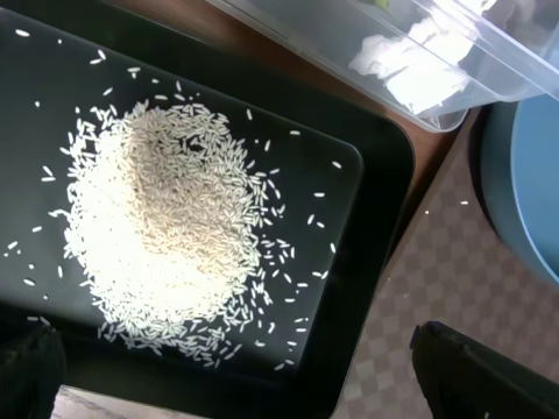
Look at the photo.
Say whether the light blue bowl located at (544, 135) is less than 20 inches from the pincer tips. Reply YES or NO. YES
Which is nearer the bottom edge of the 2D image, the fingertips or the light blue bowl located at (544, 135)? the fingertips
